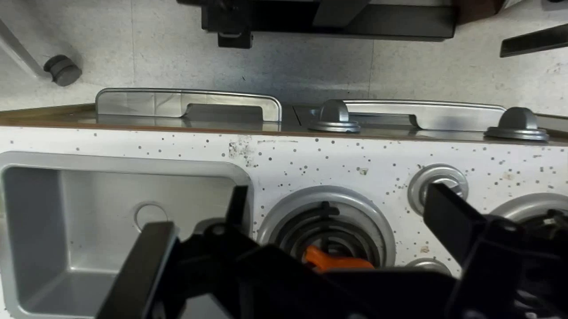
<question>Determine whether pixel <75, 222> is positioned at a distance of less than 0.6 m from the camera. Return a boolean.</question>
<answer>true</answer>
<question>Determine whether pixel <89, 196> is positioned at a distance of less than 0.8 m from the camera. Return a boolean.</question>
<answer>true</answer>
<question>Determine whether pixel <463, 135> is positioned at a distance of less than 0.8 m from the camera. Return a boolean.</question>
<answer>true</answer>
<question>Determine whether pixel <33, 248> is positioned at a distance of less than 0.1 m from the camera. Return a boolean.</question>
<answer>false</answer>
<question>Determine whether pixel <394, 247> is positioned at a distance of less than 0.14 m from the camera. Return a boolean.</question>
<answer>false</answer>
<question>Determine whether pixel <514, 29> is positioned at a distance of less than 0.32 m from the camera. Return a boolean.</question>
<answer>false</answer>
